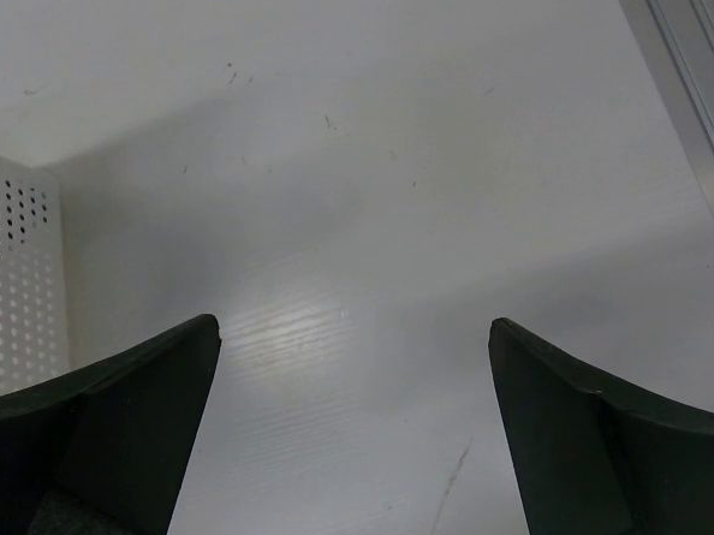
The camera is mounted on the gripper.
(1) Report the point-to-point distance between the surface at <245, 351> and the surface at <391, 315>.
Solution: It comes to 10.9 cm.
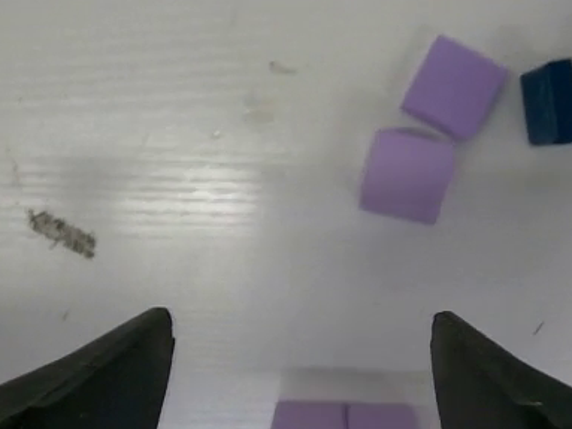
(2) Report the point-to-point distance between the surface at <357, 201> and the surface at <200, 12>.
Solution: It comes to 9.8 cm.
